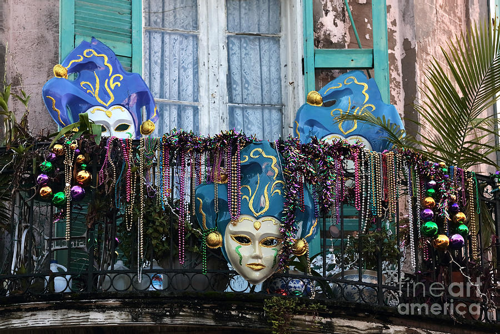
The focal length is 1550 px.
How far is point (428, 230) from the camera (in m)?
11.27
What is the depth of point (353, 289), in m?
11.00
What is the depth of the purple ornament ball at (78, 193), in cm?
1056.3
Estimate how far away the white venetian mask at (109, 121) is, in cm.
1180.0
